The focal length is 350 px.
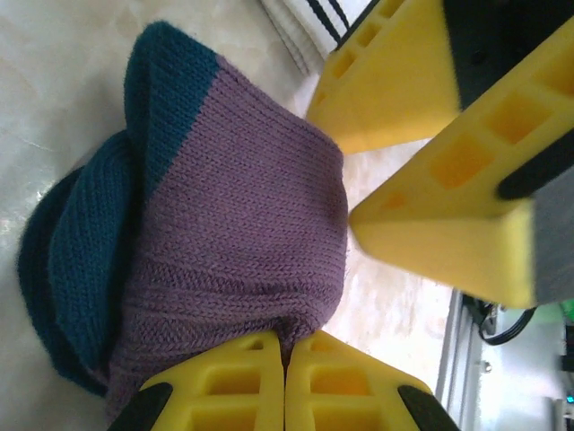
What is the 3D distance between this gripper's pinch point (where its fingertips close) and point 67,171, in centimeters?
7.5

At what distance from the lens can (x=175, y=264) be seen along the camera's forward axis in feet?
0.253

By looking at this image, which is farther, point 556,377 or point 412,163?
point 556,377

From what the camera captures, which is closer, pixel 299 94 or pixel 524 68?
pixel 524 68

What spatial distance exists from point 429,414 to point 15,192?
0.102 meters

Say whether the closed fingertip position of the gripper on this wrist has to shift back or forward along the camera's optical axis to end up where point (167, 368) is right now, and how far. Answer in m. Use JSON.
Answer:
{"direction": "back", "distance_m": 0.018}

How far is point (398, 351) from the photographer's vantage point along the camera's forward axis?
218 millimetres

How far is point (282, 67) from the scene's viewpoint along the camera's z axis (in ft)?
0.545

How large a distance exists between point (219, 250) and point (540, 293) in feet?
0.219

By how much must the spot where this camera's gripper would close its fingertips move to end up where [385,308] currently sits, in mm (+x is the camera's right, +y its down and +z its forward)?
(62, 20, 118)

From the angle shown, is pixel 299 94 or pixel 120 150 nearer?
pixel 120 150

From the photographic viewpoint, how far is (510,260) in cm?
6.3

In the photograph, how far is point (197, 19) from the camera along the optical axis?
0.133 m

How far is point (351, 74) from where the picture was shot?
4.51 inches

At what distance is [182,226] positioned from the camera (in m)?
0.077

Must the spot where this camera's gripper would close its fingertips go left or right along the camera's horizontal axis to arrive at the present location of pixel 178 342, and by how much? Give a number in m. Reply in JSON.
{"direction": "left", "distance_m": 0.023}

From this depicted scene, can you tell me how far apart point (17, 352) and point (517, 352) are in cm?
51.5

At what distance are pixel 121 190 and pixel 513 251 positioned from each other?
3.22 inches

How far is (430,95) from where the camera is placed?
0.402 ft

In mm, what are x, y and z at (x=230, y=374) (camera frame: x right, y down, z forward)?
(-10, 32, 71)

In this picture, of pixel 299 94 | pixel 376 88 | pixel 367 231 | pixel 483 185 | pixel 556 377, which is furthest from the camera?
pixel 556 377

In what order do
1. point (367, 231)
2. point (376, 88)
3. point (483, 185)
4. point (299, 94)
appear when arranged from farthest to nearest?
point (299, 94) → point (376, 88) → point (367, 231) → point (483, 185)

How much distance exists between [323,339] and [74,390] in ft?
0.218

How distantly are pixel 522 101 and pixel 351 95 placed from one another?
61 millimetres

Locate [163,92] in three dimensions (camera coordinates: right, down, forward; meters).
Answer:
(-0.024, -0.026, 0.072)

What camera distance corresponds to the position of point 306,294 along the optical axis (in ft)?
0.278

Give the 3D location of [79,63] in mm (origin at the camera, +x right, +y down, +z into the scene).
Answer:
(-58, -45, 101)
